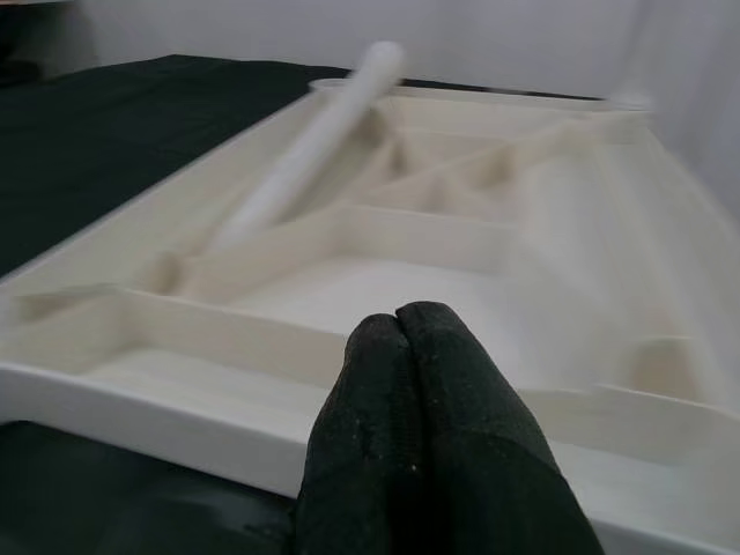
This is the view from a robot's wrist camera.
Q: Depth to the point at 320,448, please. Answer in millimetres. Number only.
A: 63
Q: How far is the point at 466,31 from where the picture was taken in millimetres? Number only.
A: 834
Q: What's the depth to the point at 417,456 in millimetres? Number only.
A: 61
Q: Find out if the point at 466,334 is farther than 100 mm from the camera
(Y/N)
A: N
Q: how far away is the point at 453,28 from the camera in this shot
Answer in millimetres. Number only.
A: 836
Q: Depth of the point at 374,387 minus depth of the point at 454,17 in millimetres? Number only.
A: -761
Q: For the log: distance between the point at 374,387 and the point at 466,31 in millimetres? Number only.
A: 903
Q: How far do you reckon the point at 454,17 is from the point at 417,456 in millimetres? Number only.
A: 916
